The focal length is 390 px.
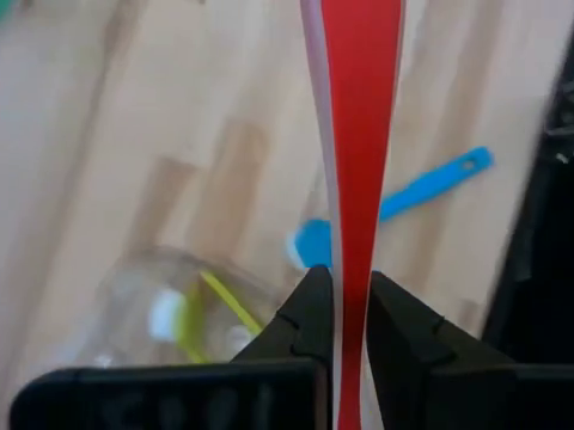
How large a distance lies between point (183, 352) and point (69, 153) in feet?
0.610

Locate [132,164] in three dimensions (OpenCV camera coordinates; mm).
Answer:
(-124, -41, 323)

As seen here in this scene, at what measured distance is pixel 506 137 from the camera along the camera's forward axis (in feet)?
1.100

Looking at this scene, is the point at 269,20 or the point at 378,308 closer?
the point at 378,308

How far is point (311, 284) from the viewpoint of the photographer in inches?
3.59

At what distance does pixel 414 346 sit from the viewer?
0.205ft

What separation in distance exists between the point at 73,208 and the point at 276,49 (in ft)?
0.687

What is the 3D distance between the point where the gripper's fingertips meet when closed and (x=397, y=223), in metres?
0.239

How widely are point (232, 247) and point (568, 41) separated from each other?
14.05 inches

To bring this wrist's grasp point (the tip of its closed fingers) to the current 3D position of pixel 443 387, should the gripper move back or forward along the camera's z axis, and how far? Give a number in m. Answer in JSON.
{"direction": "back", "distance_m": 0.057}

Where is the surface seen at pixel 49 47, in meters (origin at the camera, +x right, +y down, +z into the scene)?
(-0.185, -0.131, 0.317)

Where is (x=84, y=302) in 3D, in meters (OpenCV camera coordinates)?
(-0.164, 0.072, 0.326)

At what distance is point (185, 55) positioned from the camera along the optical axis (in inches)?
12.66

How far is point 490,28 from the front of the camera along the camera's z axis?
33.1 centimetres

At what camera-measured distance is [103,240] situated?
12.78 inches

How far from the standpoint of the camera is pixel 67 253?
0.324 meters

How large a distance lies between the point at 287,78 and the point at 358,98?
0.278 meters

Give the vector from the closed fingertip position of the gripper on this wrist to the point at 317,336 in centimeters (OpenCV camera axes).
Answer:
(-1.4, 0.1, -4.1)

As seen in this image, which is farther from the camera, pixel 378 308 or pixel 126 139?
pixel 126 139

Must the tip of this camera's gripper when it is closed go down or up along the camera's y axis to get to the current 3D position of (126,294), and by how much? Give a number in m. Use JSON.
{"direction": "down", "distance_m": 0.045}

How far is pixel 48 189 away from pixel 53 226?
3.0 centimetres

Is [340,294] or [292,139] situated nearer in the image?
[340,294]

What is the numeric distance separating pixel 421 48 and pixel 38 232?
352mm

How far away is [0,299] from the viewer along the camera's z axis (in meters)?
0.323

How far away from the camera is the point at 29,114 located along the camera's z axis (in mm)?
319
